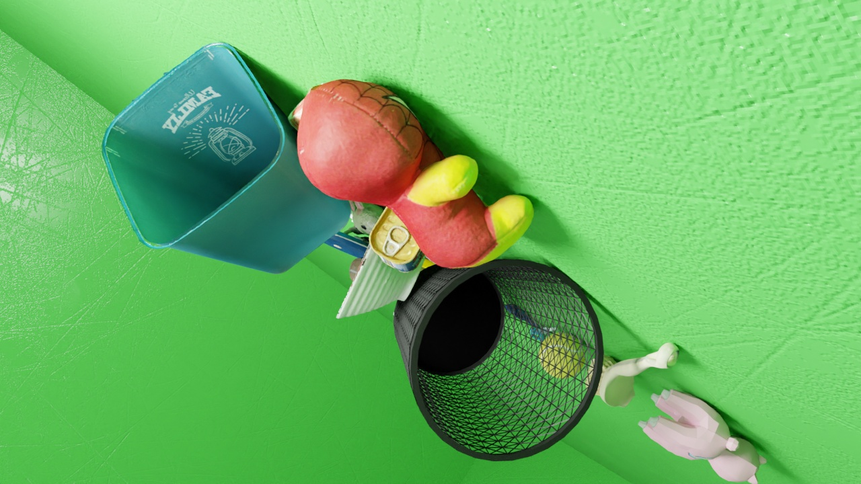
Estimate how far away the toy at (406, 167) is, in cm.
54.1
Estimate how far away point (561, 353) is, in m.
0.854
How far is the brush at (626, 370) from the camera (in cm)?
75.7
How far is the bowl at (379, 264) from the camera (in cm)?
77.3
